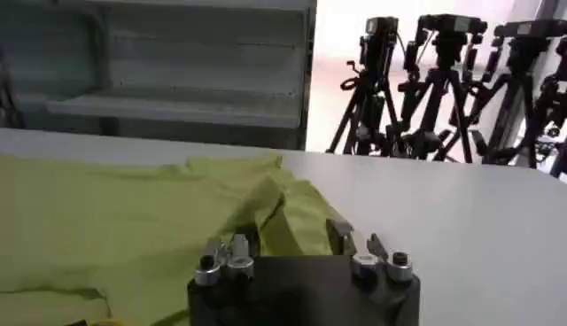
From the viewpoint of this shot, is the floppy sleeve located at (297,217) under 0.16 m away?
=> Nope.
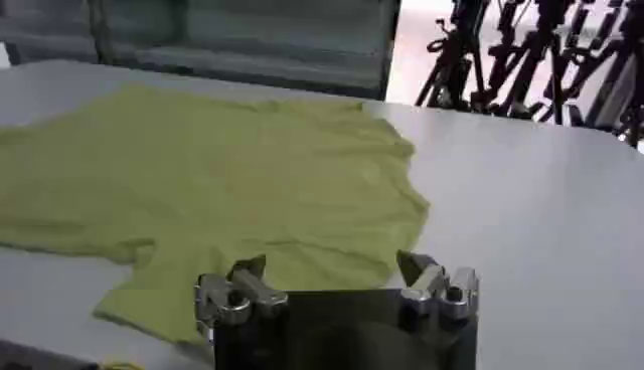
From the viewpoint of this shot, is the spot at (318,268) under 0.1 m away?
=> Nope.
